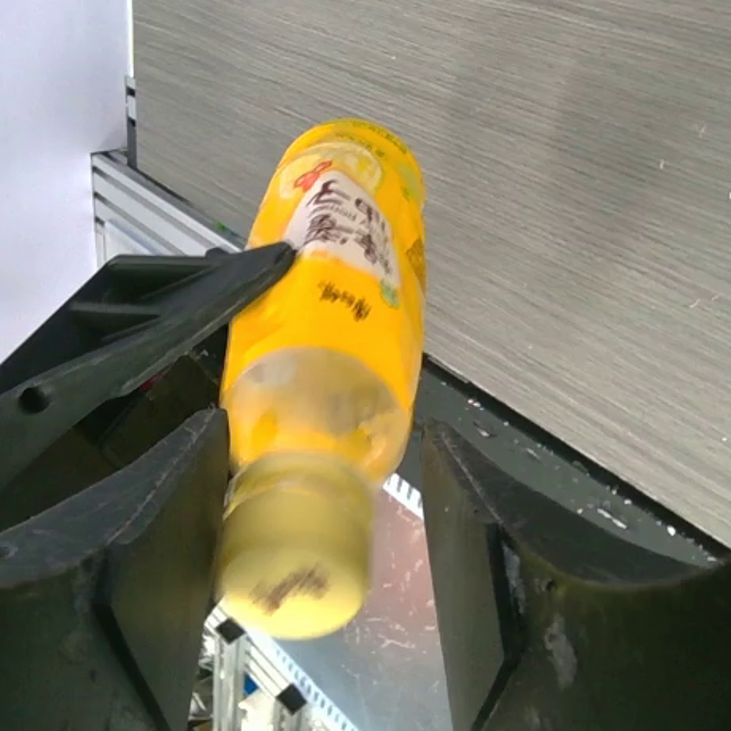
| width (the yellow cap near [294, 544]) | 2.8 cm |
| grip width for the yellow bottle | 4.9 cm |
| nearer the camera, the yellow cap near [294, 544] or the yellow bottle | the yellow cap |
